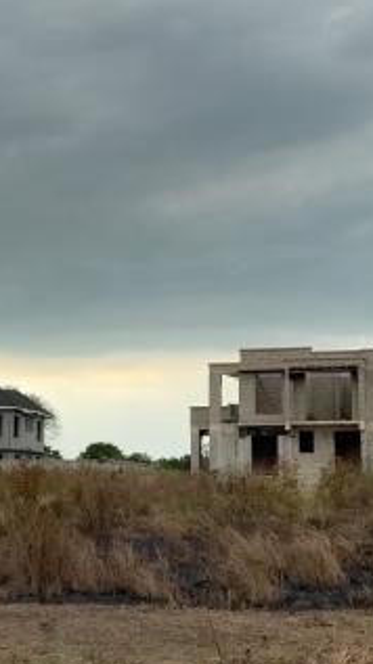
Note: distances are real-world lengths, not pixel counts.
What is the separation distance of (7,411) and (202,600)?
48.8 m

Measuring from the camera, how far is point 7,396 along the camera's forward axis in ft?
210

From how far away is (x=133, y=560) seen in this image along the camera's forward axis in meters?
15.7

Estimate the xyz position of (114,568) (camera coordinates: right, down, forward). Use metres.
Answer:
(-0.89, 2.93, 15.52)

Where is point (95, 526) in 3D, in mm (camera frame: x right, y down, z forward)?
(-1376, 2950, 18982)

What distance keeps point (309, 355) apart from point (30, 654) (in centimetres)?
4397

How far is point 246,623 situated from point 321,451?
43.0 metres

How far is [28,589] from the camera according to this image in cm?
1479

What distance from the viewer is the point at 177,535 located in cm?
1852

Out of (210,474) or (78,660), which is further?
(210,474)

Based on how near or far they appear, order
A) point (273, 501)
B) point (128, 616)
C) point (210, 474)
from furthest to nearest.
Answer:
1. point (210, 474)
2. point (273, 501)
3. point (128, 616)

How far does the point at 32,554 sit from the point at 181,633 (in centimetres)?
390

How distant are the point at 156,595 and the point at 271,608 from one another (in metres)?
1.33

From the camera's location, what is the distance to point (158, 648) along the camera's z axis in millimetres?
10729

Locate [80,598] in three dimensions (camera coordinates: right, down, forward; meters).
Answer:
(-1.25, 3.15, 14.86)

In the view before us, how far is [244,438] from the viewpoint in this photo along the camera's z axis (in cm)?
5533

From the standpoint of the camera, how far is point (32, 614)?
12.8 m

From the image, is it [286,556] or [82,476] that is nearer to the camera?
[286,556]

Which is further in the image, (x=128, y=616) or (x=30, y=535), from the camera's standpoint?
(x=30, y=535)

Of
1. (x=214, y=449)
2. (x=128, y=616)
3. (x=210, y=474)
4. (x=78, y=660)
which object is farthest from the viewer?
(x=214, y=449)

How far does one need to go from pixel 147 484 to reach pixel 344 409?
108ft

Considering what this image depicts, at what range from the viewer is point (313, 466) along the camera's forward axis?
5358 cm

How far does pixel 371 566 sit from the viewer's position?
665 inches
